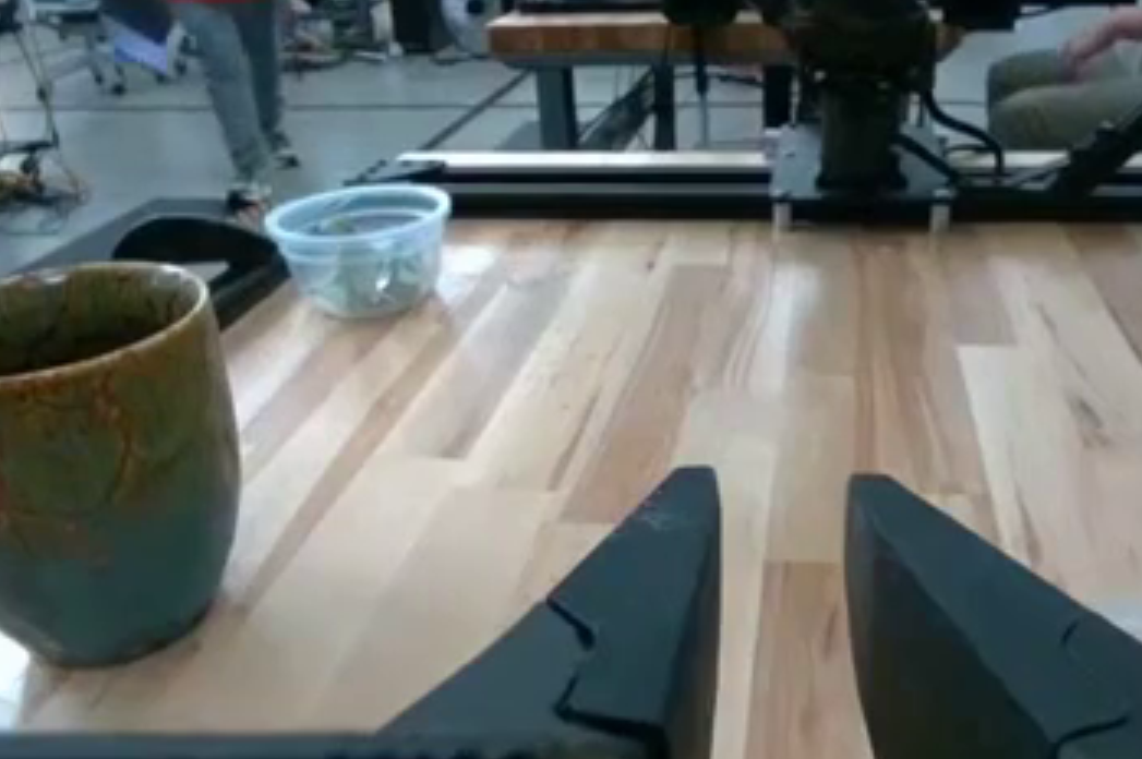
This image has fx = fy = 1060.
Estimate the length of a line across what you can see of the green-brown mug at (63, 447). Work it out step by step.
Real span ≈ 13.4 cm
Edge pixels: (13, 280), (127, 659)
Span in the image = √((127 − 13)² + (659 − 280)²) = 396 px
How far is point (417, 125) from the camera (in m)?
3.90
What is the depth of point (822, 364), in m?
0.54
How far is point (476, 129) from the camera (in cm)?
360.1
